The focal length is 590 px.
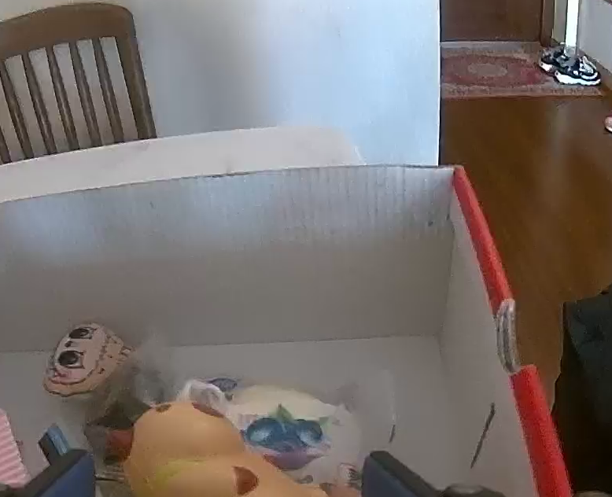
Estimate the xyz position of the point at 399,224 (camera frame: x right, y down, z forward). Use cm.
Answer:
(4.4, -1.2, 27.3)

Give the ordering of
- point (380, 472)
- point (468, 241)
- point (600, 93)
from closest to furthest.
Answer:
point (380, 472), point (468, 241), point (600, 93)

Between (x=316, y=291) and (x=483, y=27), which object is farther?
(x=483, y=27)

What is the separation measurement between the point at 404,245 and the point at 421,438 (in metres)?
0.092

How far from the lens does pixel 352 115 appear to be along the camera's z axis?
1255 millimetres

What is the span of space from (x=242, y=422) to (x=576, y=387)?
0.488m

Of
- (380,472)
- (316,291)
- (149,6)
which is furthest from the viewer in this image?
(149,6)

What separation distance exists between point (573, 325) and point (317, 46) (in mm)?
805

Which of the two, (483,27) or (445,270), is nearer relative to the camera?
(445,270)

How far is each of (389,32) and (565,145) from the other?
1.142 m

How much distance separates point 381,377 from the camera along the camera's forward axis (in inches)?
11.74

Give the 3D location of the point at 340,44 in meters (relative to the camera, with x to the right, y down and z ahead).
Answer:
(0.077, -0.419, 1.152)

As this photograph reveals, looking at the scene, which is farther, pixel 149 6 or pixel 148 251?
pixel 149 6

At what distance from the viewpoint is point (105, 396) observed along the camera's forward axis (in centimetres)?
26.8

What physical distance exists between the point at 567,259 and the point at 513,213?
0.237 metres

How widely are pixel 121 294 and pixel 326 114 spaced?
3.309 feet

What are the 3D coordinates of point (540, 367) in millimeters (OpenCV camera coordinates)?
(532, 251, 1226)

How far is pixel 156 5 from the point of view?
3.469ft

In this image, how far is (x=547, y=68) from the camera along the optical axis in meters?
2.472

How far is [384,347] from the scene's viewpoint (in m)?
0.313

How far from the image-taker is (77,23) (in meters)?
1.004

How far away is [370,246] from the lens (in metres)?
0.282

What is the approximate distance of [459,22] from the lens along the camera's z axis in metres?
2.686
